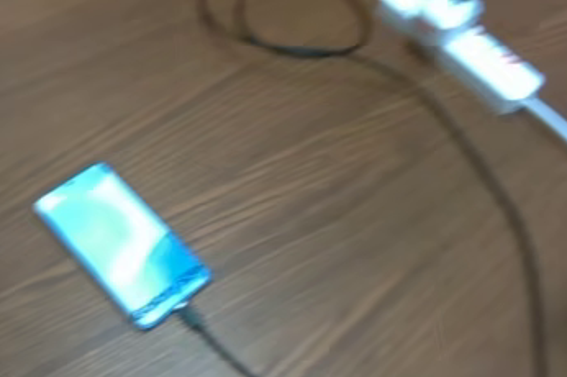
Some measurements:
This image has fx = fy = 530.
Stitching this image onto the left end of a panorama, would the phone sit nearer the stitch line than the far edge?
No.
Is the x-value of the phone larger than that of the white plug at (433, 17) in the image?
No.
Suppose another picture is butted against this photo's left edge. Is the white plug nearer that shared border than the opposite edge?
No.
